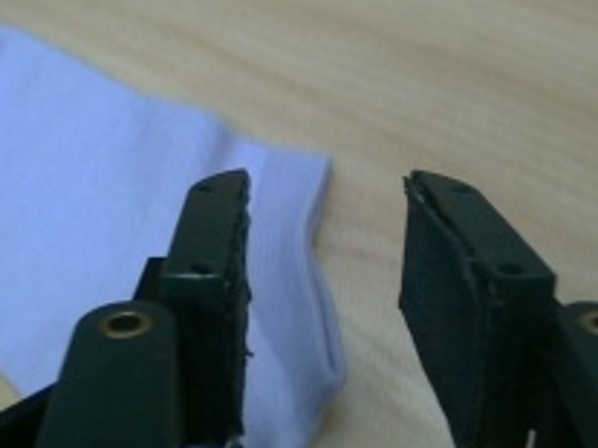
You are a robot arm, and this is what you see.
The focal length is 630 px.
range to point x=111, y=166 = 16.8 centimeters
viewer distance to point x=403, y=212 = 16.1 centimeters
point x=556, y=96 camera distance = 17.4 centimeters
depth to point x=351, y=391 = 14.2 centimeters
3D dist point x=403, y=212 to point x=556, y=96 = 5.7 centimeters
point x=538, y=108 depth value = 17.3 centimeters
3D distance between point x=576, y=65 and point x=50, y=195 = 15.1 centimeters
